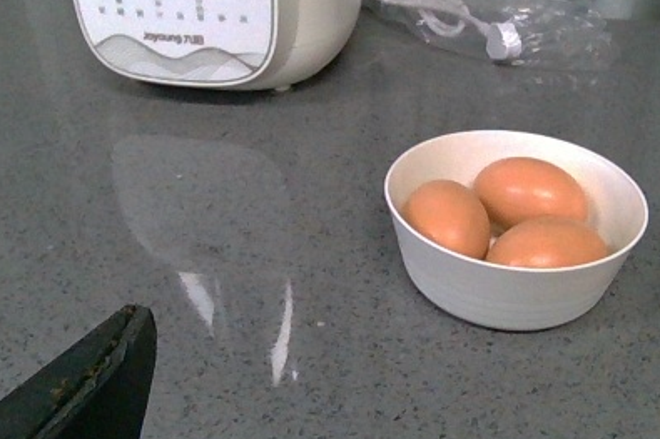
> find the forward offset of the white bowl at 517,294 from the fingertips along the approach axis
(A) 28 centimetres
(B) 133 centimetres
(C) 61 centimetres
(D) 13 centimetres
(D)
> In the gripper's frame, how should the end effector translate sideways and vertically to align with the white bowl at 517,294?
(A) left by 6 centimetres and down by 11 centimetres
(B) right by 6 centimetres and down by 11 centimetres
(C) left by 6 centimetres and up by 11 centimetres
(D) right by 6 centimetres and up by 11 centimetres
(B)
